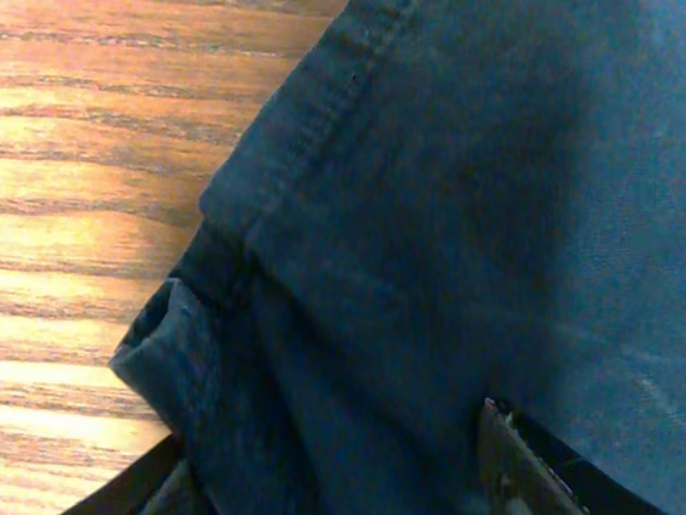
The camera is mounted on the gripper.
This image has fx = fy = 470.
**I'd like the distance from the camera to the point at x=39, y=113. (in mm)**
about 101 millimetres

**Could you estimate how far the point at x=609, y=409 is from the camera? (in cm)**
about 9.5 centimetres

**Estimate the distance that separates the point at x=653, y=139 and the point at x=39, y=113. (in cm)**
about 13.0 centimetres

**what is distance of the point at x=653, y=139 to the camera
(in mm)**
about 93 millimetres

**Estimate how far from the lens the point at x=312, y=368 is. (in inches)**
about 3.9 inches

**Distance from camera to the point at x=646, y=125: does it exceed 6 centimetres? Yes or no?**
yes

